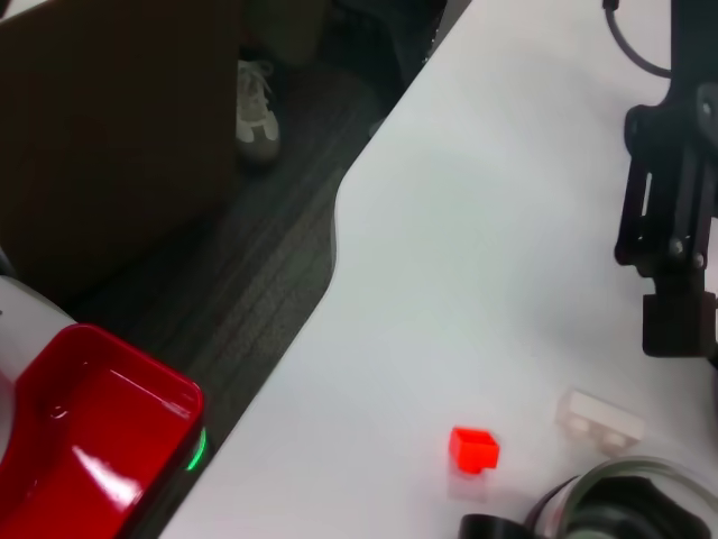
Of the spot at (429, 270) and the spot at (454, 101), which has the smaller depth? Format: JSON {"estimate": "spot at (429, 270)"}
